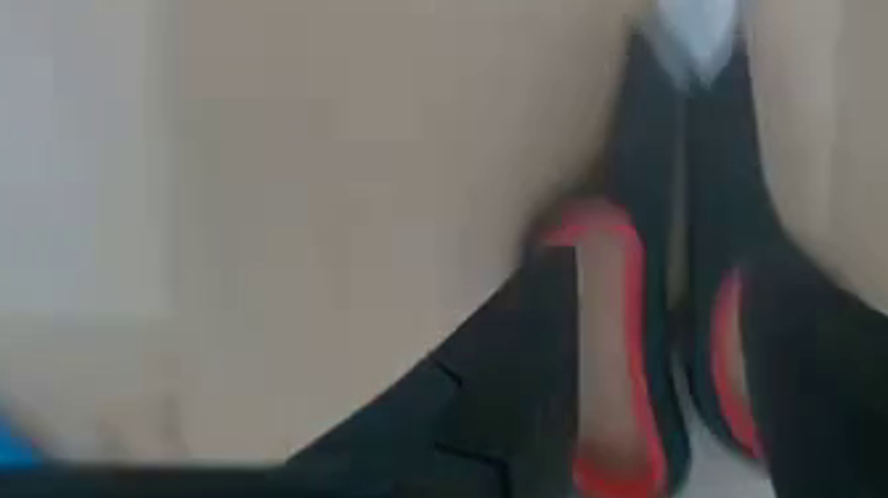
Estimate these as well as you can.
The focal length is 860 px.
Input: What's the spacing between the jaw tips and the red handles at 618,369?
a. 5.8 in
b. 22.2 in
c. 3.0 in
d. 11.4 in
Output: c
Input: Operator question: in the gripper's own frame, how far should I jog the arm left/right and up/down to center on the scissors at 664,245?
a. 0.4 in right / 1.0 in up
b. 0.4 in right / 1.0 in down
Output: b
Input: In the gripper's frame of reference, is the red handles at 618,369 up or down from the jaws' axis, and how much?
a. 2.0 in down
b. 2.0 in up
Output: a
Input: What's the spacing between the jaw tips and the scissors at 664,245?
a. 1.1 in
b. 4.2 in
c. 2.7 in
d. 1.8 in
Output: c
